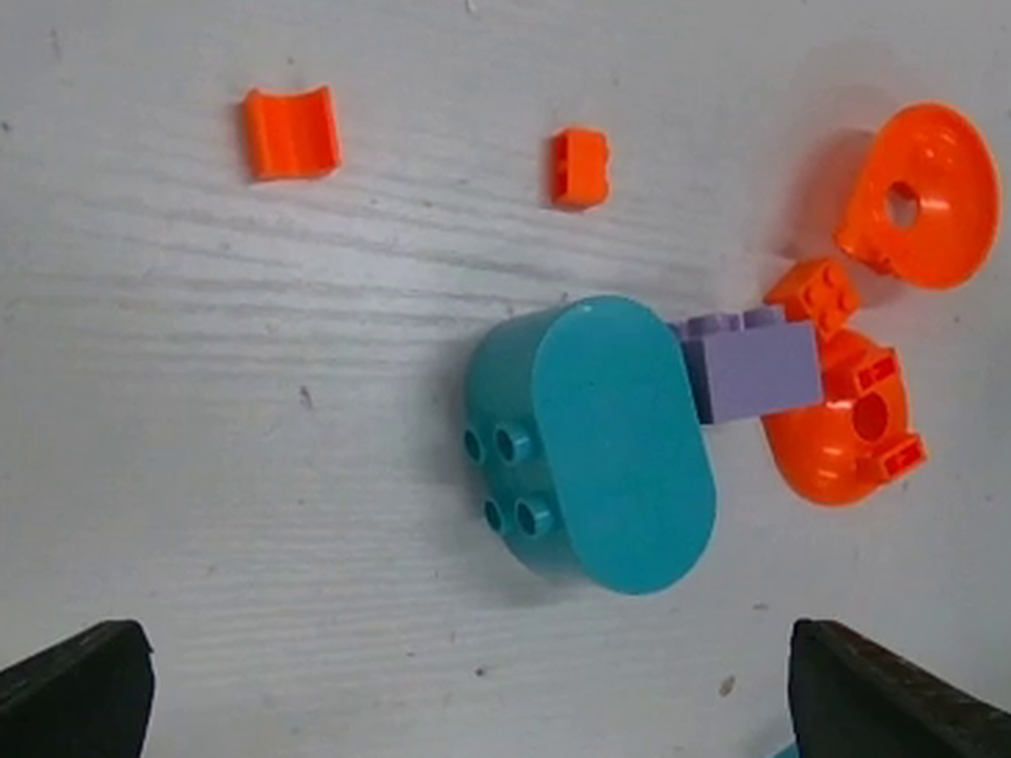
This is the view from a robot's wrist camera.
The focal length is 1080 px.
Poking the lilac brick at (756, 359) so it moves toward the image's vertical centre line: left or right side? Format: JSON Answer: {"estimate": "right"}
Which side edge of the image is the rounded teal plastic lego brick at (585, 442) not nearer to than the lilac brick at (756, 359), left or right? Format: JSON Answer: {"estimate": "right"}
